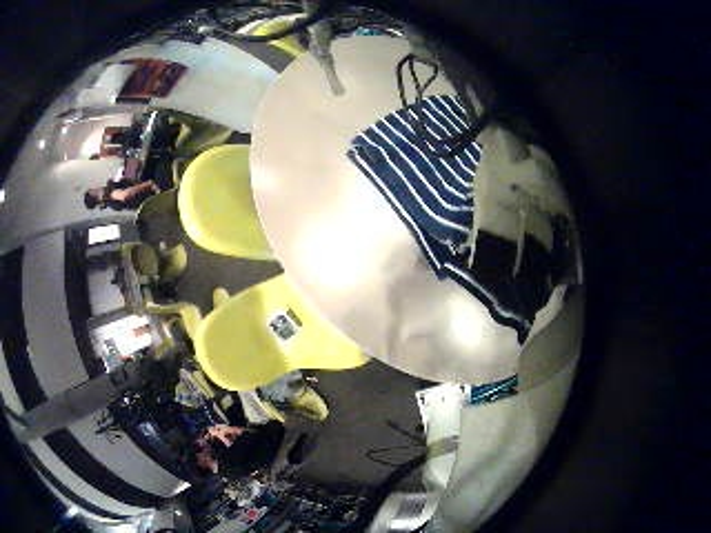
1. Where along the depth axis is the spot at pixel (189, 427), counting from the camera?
112.5 cm.
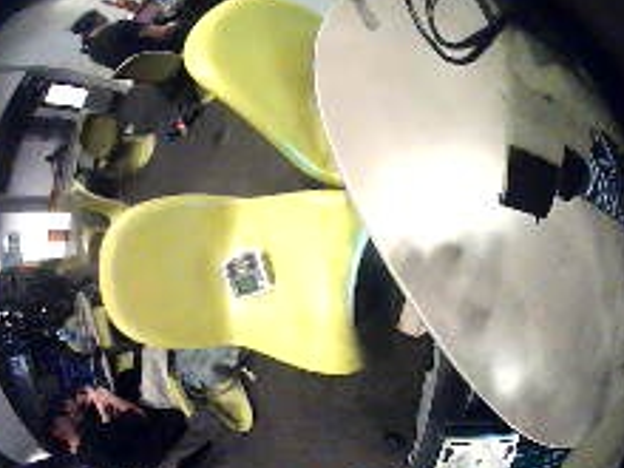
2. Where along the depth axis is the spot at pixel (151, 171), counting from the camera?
183.2 cm.
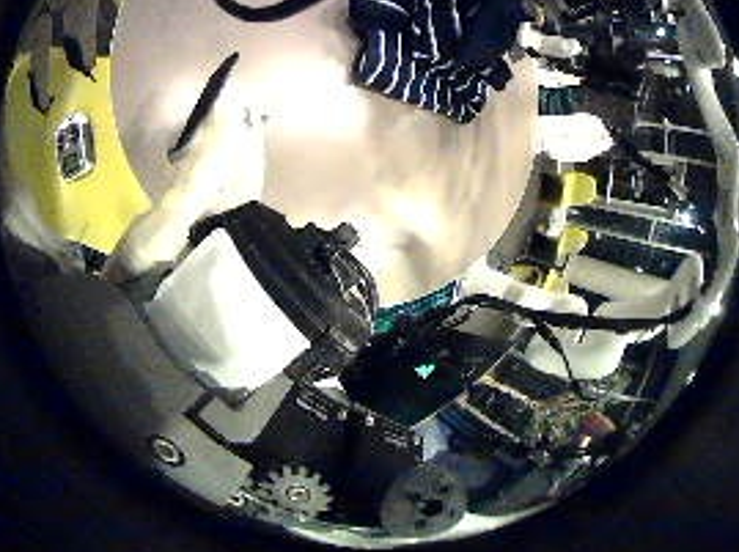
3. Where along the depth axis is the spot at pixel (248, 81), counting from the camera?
11.0 cm.
